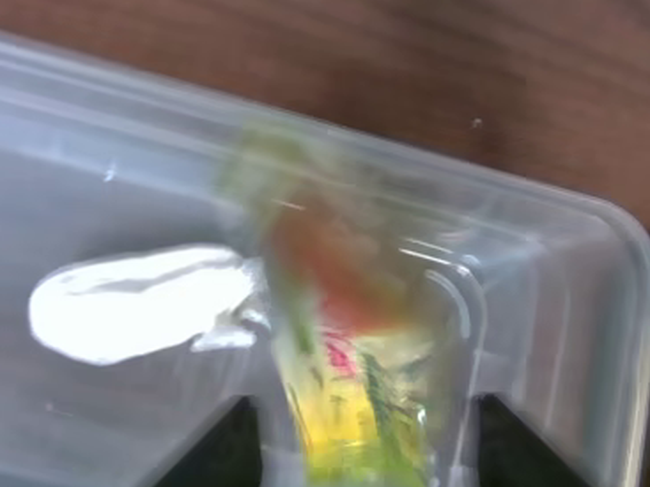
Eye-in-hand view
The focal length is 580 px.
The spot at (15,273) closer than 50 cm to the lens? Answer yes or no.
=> yes
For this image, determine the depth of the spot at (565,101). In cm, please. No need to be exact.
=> 25 cm
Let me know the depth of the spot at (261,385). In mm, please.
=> 225 mm
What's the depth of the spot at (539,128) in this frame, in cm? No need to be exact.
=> 25 cm
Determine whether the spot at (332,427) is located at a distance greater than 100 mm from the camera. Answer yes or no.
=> yes
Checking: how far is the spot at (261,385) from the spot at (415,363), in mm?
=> 60 mm
